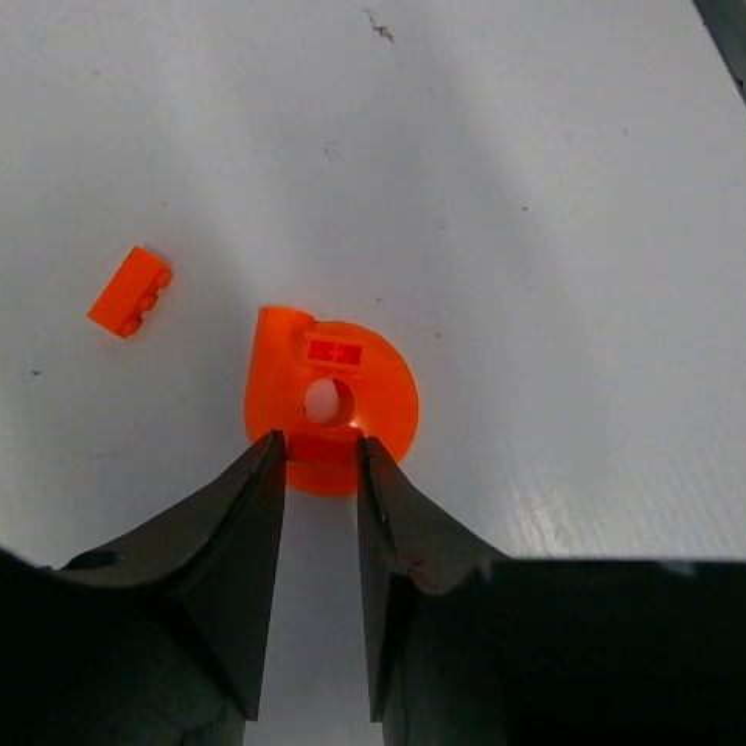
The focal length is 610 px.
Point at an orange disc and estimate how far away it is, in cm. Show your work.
Pixel: (302, 350)
Opposite edges: (246, 391), (417, 420)
Span in the image = √((417 - 246)² + (420 - 391)²) = 173 px
True span ≈ 4.5 cm
Depth = focal length × true span / span in the image = 610 × 4.5 / 173 = 15.9 cm
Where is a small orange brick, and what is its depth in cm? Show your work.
Pixel: (143, 275)
Opposite edges: (107, 328), (156, 258)
Span in the image = √((156 - 107)² + (328 - 258)²) = 85 px
True span ≈ 2.3 cm
Depth = focal length × true span / span in the image = 610 × 2.3 / 85 = 16.5 cm
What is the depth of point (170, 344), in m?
0.169
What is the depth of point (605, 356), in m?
0.166
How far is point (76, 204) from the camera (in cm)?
17.5
